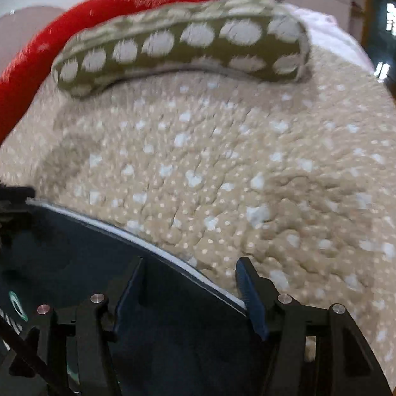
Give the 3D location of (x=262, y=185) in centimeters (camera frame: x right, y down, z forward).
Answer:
(5.0, -1.0, 14.6)

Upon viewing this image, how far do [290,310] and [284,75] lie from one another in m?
0.249

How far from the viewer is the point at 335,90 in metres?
0.191

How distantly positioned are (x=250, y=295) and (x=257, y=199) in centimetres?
7.5

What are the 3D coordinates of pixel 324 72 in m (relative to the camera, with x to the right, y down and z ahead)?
(0.205, -0.204, 0.214)

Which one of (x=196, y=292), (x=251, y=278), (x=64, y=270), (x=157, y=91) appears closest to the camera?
(x=251, y=278)

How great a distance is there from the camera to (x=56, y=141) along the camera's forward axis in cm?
23.2

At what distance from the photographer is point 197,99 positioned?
8.12 inches

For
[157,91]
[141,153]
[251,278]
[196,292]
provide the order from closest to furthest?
[251,278] < [196,292] < [141,153] < [157,91]

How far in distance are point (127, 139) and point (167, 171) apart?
0.231 ft

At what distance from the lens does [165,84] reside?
23.4 centimetres

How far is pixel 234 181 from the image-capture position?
153mm

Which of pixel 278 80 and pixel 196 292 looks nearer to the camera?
pixel 196 292

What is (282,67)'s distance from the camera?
17.9cm

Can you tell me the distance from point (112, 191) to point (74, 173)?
0.221 ft

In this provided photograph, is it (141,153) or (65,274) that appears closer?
(65,274)

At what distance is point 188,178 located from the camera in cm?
16.2

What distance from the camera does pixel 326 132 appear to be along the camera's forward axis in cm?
15.9

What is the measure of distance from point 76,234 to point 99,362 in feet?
0.448

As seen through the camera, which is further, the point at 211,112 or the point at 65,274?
the point at 211,112

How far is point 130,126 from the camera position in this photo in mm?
206

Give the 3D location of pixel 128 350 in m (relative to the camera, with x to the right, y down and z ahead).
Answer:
(-0.048, 0.105, 0.098)

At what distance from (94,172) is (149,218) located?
89mm
